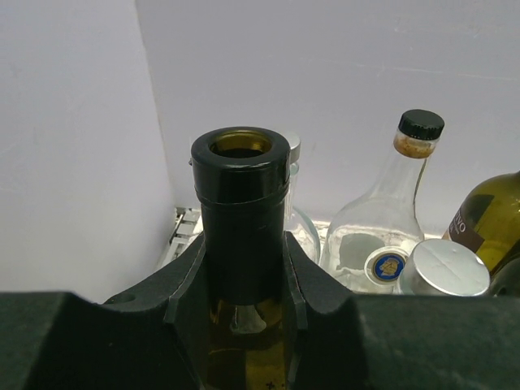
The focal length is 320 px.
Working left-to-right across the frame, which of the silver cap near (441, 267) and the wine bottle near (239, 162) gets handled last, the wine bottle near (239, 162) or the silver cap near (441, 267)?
the silver cap
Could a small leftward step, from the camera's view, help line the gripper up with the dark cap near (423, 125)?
no
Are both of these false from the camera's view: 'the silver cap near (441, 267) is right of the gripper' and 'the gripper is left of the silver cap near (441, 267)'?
no
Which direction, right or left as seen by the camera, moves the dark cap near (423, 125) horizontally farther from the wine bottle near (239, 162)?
right
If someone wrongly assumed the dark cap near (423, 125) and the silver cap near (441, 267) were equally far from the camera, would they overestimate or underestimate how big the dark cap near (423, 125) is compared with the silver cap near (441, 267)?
underestimate
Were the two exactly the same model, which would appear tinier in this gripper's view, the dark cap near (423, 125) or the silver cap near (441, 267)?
the dark cap
